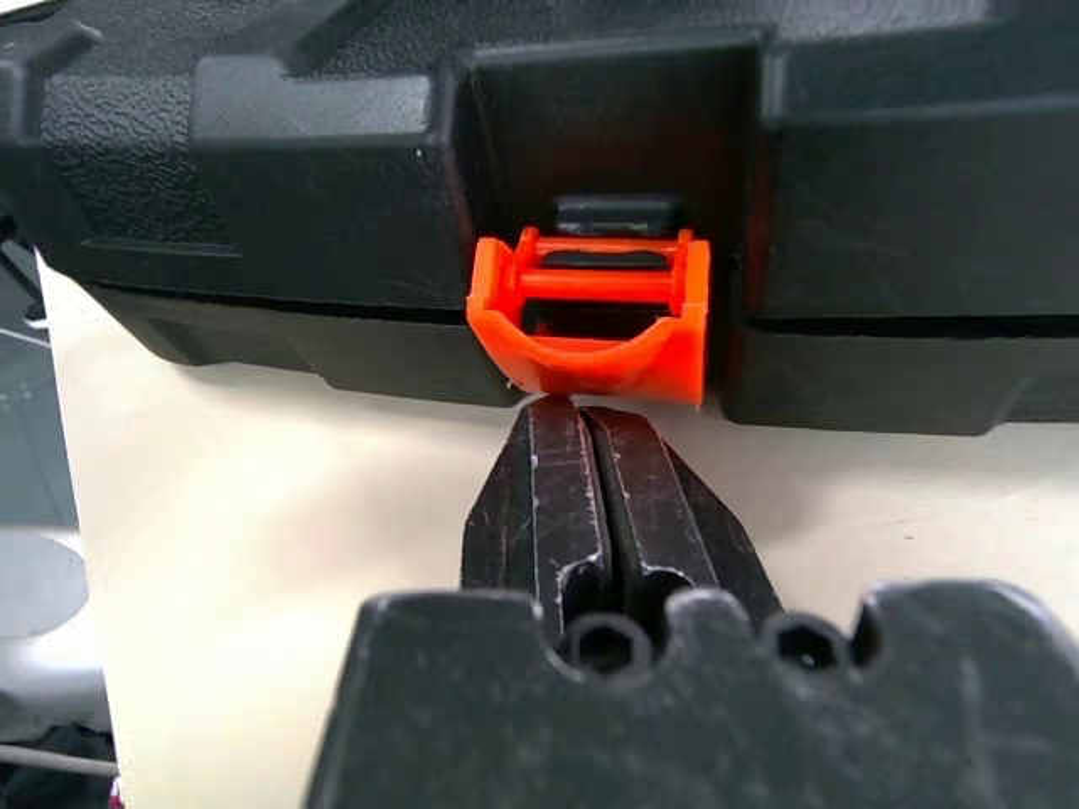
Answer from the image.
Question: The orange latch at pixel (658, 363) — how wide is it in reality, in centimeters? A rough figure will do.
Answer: Probably around 2 cm.

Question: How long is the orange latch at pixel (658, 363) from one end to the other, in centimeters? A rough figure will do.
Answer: That's around 3 cm.

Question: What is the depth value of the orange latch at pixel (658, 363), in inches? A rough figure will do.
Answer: It's 3 in away.

